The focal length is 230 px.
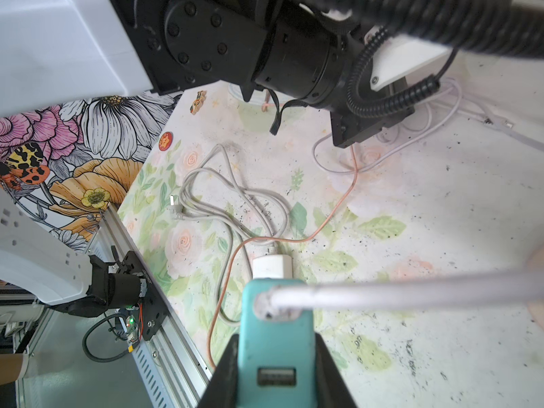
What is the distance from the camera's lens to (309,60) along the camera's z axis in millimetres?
180

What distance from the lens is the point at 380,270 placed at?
0.27 m

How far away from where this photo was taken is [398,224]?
10.70 inches

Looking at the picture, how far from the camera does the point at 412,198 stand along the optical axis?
272 millimetres

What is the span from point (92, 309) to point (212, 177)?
0.29 m

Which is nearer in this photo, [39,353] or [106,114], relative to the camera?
[106,114]

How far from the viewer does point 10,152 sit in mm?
501

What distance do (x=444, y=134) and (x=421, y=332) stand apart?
216mm

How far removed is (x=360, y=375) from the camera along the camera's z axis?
247 mm

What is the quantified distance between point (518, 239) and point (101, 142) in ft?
2.62

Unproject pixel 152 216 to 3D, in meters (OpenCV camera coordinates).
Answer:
(-0.281, 0.029, 0.542)

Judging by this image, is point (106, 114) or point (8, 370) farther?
point (8, 370)

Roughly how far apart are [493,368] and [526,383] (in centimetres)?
2.2

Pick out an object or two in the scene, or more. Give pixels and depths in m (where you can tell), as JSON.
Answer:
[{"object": "teal plug", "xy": [274, 328], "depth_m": 0.075}, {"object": "white cable", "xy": [415, 291]}, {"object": "thin orange wire", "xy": [330, 215]}]

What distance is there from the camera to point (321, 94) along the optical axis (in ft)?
0.67

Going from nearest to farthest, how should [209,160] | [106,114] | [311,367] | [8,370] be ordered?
[311,367]
[209,160]
[106,114]
[8,370]

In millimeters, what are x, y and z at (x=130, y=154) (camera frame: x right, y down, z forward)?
(-397, -127, 658)

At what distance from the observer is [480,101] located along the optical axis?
0.27 m
